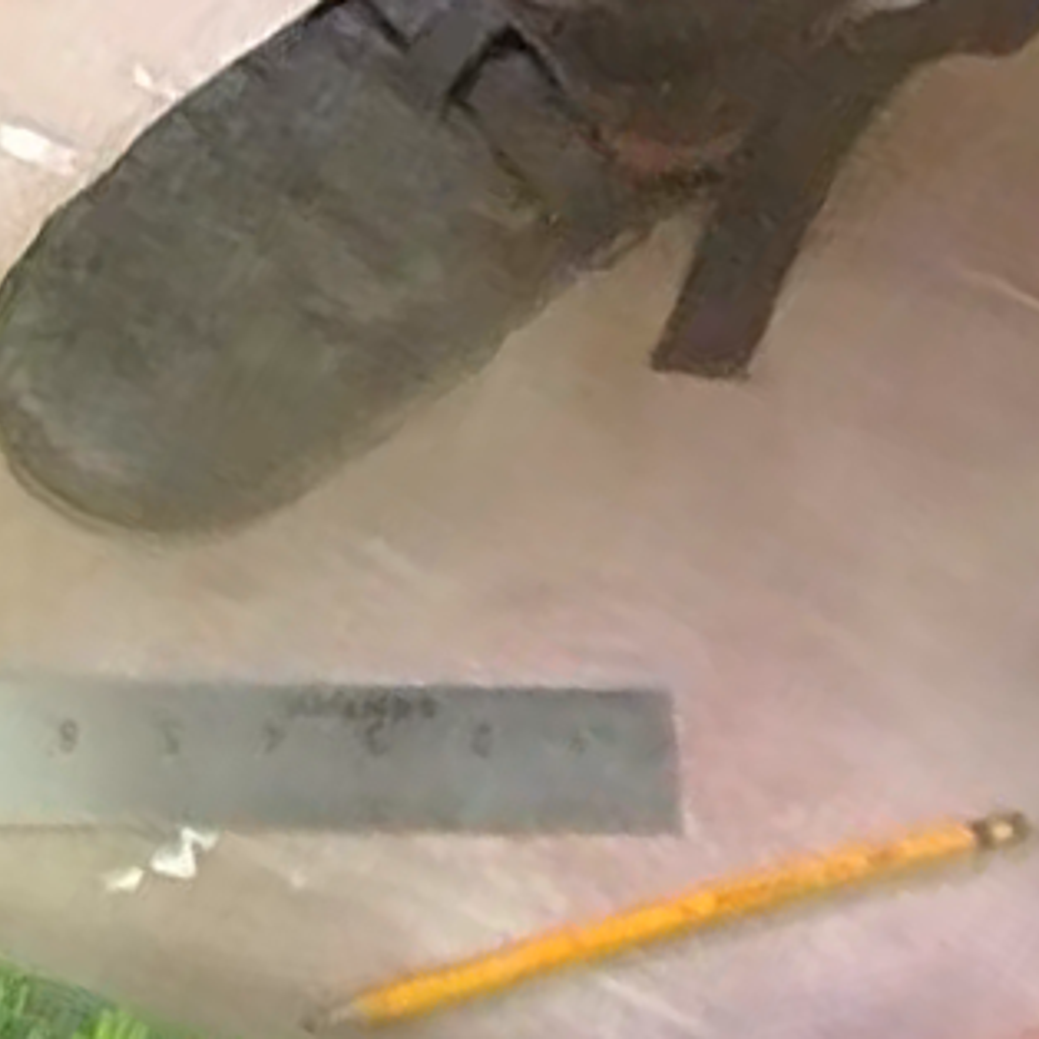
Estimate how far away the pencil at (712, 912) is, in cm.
44.1
